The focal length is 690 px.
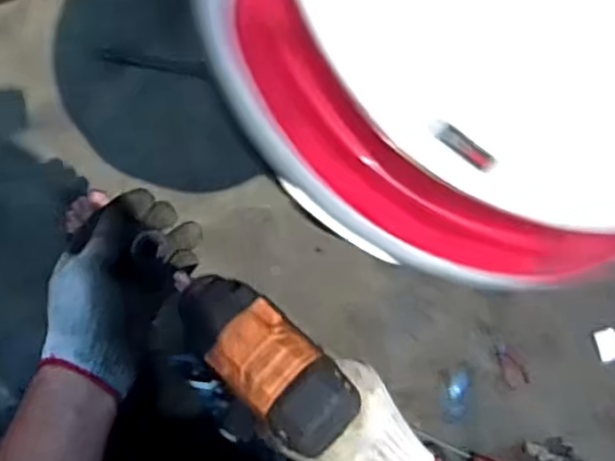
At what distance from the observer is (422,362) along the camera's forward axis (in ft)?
4.81

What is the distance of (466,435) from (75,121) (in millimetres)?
1046

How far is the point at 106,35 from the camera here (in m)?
1.27

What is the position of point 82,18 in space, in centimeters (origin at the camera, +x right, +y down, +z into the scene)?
(-42.9, -40.5, 125.5)

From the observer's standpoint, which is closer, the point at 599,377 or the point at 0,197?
the point at 0,197

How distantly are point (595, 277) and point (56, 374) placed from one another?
140.9cm

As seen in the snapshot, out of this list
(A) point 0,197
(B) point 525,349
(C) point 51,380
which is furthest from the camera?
(B) point 525,349

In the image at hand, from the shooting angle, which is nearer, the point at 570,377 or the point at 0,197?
the point at 0,197

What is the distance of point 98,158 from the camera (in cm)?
132.3

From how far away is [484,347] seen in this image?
4.966ft

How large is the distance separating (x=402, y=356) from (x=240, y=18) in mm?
1194

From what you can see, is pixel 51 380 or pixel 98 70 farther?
pixel 98 70

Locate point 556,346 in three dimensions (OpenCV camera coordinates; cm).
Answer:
(52.6, 24.5, 155.6)

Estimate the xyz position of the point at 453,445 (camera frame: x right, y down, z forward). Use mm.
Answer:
(301, 452, 1518)

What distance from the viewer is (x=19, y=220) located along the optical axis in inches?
51.41

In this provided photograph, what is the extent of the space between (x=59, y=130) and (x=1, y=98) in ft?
0.40

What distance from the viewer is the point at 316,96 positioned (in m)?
0.32

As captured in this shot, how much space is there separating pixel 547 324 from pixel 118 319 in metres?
1.26

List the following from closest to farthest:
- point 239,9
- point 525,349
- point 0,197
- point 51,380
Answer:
point 239,9
point 51,380
point 0,197
point 525,349

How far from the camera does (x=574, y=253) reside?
0.36 m

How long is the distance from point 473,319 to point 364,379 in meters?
1.07

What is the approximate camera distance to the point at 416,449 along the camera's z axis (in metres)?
0.47

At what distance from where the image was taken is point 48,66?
4.141 feet
